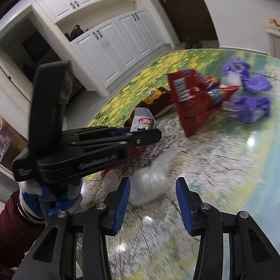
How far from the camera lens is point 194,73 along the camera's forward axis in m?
0.12

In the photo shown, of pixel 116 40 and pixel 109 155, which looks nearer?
pixel 109 155

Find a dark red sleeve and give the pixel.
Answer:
(0,232)

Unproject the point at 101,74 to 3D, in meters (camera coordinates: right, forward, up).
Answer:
(-0.513, 1.546, 0.855)

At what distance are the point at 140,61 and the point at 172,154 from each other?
205.5cm

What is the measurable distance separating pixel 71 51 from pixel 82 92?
5.615 ft

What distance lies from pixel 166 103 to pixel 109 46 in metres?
1.78

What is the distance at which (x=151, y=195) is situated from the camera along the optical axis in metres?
0.13

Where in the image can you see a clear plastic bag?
(152, 183)

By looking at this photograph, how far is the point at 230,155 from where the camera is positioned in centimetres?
12.1

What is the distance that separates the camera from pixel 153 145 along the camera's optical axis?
7.33 inches

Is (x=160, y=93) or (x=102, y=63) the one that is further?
(x=102, y=63)

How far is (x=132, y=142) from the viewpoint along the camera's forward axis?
14.2cm

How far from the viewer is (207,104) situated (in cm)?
13.1

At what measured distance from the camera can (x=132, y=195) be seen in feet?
0.46

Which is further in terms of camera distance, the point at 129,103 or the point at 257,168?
the point at 129,103

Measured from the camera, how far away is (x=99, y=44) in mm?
1334

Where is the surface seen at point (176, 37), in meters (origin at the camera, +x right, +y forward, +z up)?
(0.594, 1.809, 1.889)

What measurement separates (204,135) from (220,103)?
0.05 metres
